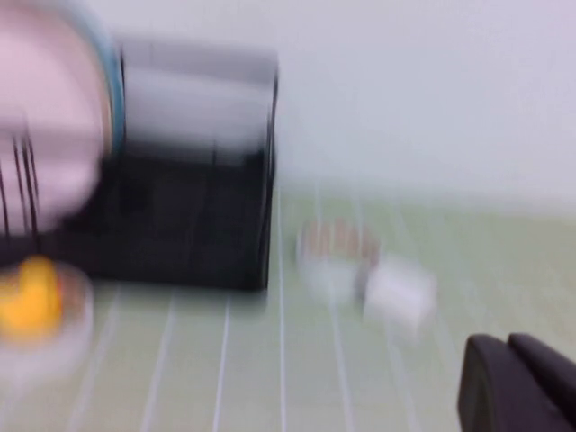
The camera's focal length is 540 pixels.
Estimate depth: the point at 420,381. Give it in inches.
Approximately 17.7 in.
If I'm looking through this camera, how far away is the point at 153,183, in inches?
25.5 in from the camera.
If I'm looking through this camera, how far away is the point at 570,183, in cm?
Looks like 73.5 cm.
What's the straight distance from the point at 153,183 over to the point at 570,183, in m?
0.543 m or so.
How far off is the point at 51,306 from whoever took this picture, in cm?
Roughly 43.7 cm.
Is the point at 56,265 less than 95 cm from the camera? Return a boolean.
True
